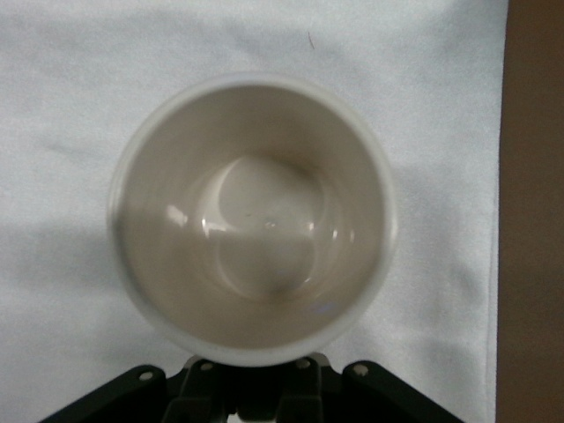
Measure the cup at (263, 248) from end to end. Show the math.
Real size: about 11.1 cm
Endpoints: (216, 78), (293, 358)
Size in pixels = sqrt((293 - 216)^2 + (358 - 78)^2) = 290 px
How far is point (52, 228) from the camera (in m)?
0.195
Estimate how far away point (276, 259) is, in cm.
17.9
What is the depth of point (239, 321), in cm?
14.7
